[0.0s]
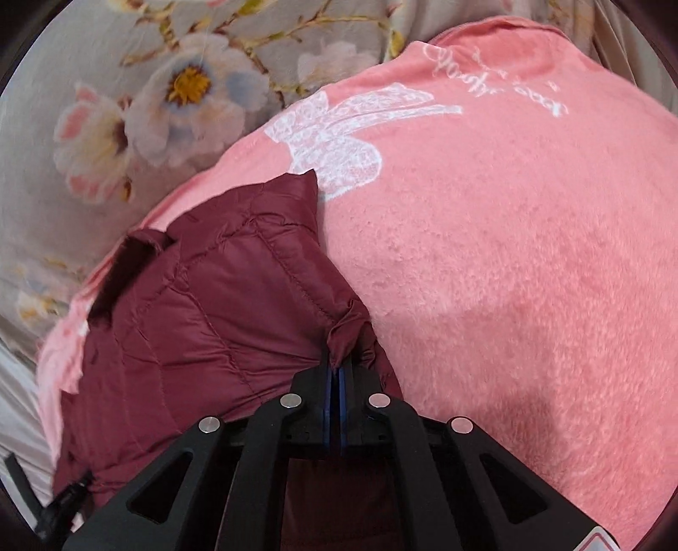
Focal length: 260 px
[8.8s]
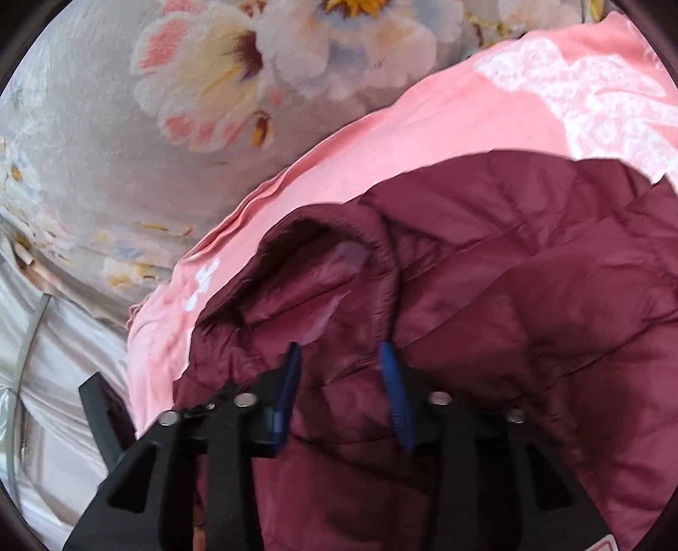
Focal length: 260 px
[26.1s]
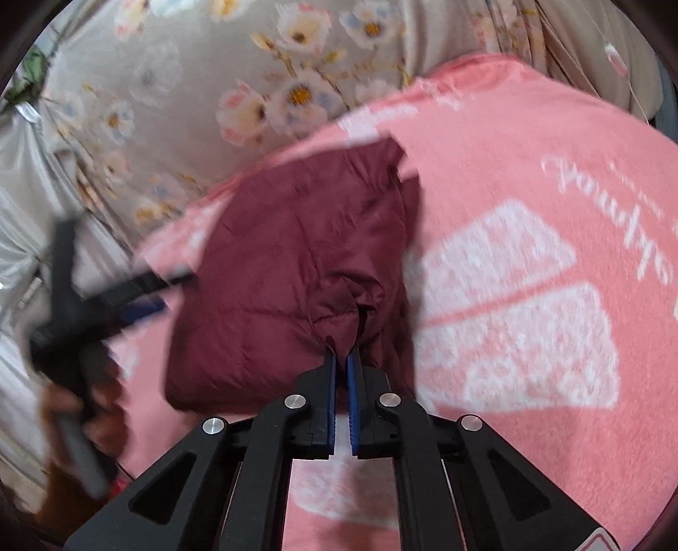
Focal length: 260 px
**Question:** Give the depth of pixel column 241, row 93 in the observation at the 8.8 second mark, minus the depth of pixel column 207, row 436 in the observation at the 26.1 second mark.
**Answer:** 5.9 inches.

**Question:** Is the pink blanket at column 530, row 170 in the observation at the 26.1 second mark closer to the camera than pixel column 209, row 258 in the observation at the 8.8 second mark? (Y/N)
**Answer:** Y.

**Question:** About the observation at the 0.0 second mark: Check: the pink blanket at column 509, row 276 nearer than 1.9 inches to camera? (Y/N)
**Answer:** N.

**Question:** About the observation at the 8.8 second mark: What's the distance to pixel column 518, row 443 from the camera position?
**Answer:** 2.1 inches.

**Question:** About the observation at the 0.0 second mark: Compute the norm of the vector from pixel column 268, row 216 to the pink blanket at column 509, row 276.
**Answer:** 5.1 inches.

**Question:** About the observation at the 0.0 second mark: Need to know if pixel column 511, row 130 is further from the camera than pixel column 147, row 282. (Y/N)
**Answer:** N.

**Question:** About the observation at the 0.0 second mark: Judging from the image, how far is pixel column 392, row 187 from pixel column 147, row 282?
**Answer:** 7.8 inches.

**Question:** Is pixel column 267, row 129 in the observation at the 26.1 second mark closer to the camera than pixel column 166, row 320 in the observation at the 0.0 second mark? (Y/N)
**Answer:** N.

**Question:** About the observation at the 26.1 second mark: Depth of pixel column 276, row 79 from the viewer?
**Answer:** 21.7 inches.

